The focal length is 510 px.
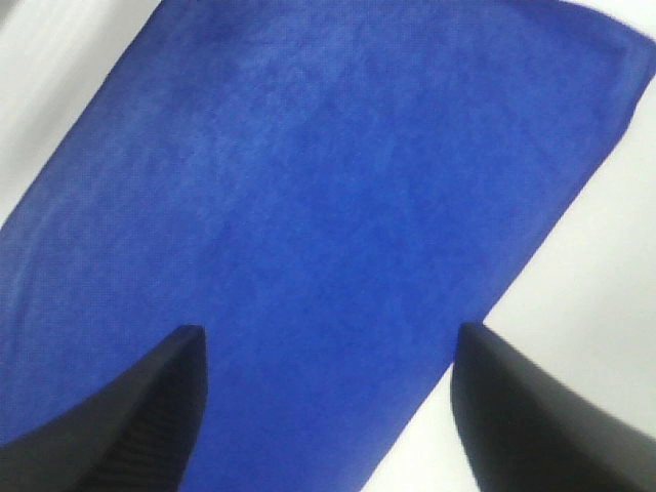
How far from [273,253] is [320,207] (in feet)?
0.154

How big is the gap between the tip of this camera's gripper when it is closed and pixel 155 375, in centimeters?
4.3

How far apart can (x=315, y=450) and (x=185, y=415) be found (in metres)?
0.263

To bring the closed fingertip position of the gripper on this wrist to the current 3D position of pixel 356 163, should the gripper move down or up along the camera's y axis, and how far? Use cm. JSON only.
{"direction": "up", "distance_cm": 7.6}

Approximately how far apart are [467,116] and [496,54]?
4.6cm

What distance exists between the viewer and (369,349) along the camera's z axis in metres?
0.343

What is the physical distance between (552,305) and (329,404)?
15.9cm

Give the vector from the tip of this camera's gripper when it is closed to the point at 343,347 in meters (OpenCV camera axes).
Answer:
(0.010, 0.050, 0.227)

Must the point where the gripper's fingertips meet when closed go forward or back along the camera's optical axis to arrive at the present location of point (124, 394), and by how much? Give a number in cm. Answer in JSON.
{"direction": "back", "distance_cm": 3.5}

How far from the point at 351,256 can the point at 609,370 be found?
17.3 cm

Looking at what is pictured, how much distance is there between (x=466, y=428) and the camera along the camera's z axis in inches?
4.41

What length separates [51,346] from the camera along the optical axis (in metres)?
0.382

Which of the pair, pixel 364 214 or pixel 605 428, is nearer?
pixel 605 428

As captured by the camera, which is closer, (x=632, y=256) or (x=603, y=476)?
(x=603, y=476)

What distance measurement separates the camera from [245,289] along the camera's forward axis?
0.364 meters

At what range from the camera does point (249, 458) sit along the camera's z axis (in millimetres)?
351

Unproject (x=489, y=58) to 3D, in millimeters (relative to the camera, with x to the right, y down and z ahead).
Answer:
(108, -113, 345)

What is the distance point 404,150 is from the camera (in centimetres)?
34.8

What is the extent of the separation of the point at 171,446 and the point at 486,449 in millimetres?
61

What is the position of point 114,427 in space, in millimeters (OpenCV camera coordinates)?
(-31, 29, 75)

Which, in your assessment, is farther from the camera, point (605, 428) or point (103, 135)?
point (103, 135)

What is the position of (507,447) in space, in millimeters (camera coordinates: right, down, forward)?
(32, 39, 92)

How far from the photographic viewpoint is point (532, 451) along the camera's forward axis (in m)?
0.082

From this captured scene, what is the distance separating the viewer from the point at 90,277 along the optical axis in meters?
0.390

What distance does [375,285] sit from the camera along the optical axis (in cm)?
34.4
